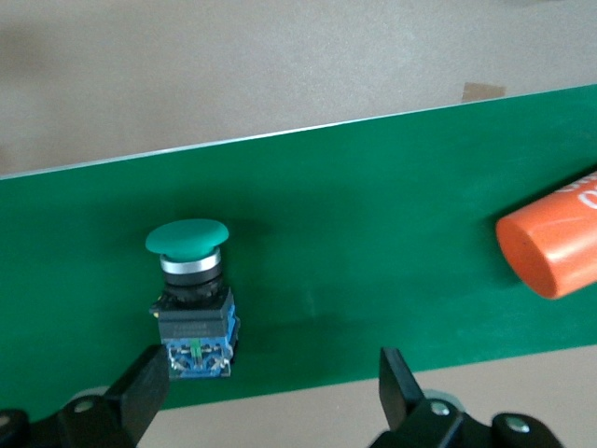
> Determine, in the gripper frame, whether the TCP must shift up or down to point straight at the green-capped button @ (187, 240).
up
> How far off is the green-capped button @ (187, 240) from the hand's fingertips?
approximately 7.0 centimetres
